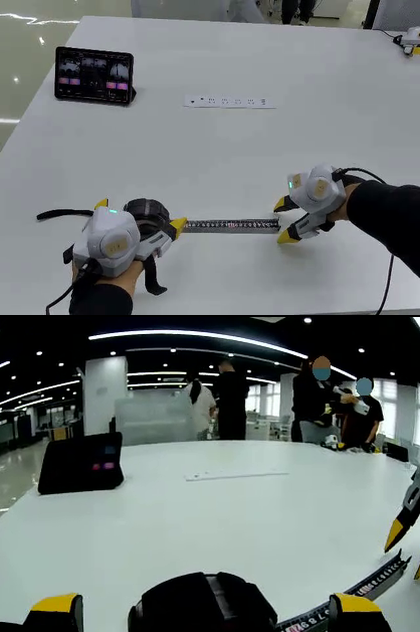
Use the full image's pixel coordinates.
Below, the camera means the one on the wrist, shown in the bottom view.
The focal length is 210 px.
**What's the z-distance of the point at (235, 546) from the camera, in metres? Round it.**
I'd estimate 0.26 metres.

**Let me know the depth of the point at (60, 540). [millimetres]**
Its depth is about 252 millimetres.

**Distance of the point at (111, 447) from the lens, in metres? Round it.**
Maybe 0.48 metres.

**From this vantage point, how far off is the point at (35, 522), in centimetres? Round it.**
About 29 centimetres from the camera.

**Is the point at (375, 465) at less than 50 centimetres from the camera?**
No.

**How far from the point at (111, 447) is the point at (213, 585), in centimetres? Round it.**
approx 47 centimetres

